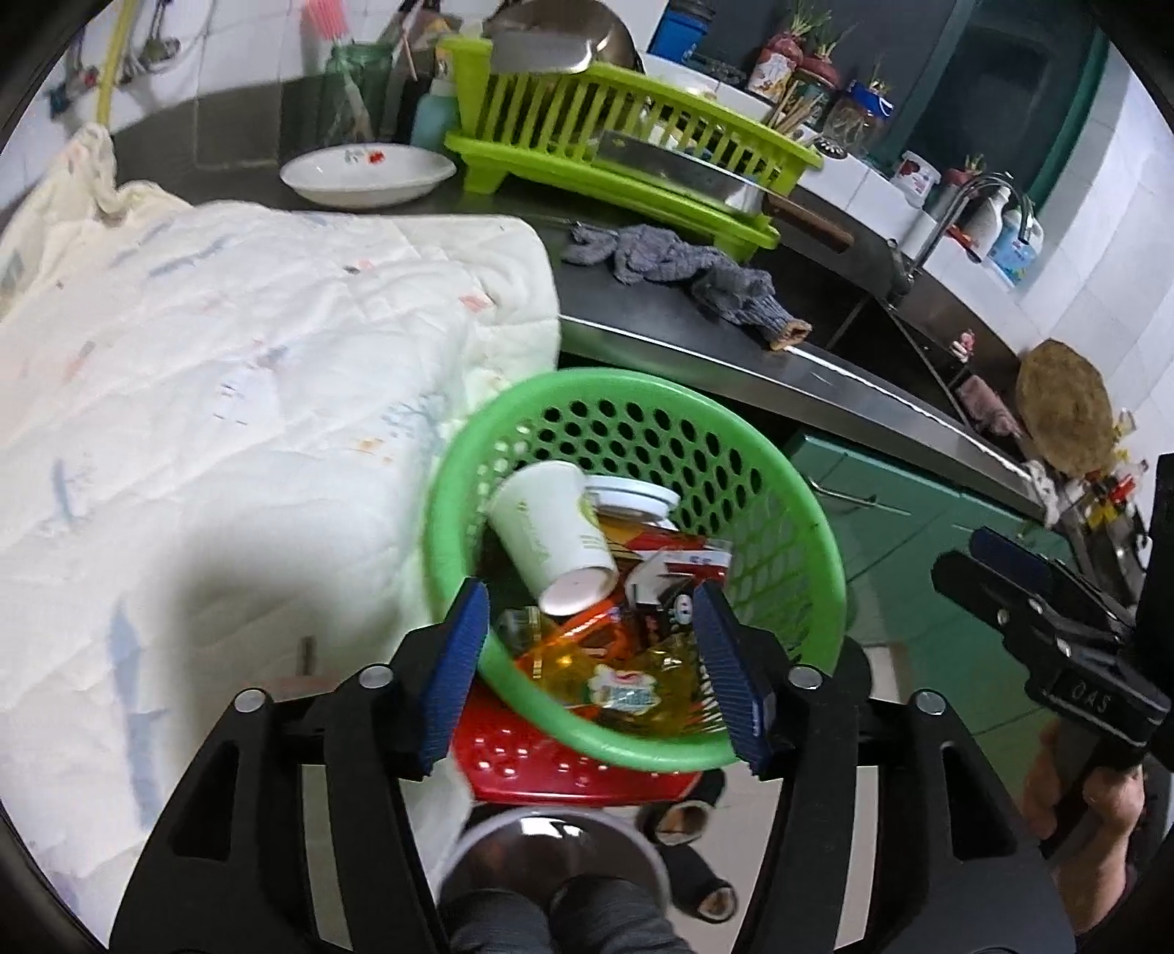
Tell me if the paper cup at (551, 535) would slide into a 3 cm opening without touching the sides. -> nope
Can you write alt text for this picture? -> A gripper reaches toward a green plastic basket of litter in a kitchen, beside a quilted white cover and a metal counter.
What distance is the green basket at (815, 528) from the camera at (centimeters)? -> 30 cm
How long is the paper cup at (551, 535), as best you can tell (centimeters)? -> 10 cm
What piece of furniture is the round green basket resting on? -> A red plastic stool
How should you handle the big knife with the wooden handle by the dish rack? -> Grip it firmly by its wooden handle and keep the blade pointed away from people.
